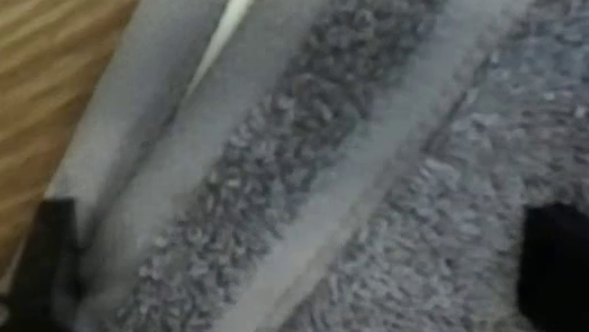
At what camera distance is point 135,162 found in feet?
0.485

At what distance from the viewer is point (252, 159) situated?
0.482 feet

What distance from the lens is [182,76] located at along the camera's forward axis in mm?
145

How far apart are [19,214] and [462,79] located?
8.3 centimetres

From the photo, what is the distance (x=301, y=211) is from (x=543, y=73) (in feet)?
0.157

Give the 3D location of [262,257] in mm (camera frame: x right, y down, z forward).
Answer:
(-6, 17, 151)

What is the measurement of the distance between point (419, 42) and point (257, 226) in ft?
0.140

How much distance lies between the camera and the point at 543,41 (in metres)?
0.150

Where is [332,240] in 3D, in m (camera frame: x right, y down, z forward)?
(0.006, 0.013, 0.153)

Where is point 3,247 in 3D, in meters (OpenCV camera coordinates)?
(-0.054, 0.015, 0.151)

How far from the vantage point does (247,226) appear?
15.0 cm

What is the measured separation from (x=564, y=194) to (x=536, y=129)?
1.3 centimetres

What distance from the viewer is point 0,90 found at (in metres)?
0.144

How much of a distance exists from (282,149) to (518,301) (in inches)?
2.18

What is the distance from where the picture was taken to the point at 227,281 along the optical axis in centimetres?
15.1

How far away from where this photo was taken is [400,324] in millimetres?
158

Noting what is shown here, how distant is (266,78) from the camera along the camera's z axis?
0.144m

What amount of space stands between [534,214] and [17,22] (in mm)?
100
